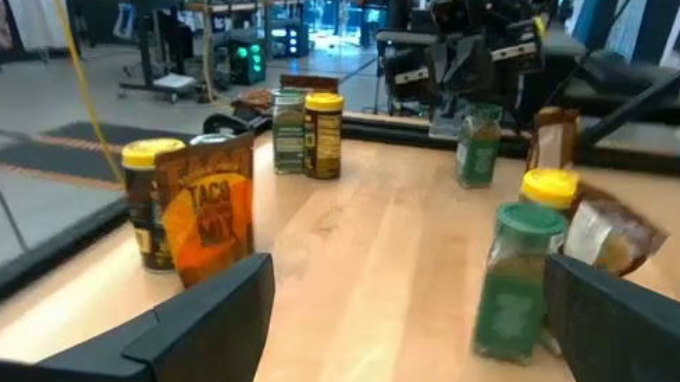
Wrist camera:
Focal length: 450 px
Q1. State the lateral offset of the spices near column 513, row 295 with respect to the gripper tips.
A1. Right 0.085 m

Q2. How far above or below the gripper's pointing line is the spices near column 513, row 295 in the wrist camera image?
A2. Down 0.101 m

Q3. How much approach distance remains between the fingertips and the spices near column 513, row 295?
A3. About 0.158 m

